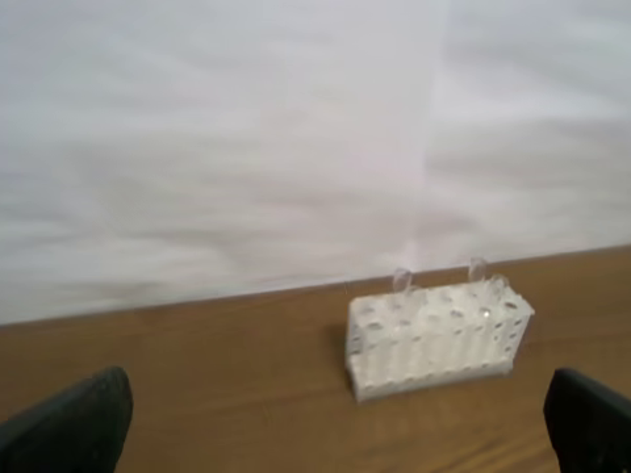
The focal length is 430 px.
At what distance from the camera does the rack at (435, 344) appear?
42.4cm
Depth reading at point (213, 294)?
56.3cm
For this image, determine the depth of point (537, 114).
51.8cm
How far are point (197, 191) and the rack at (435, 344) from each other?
30.2cm
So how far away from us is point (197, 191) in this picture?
47.8cm
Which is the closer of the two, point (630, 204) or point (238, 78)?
point (238, 78)
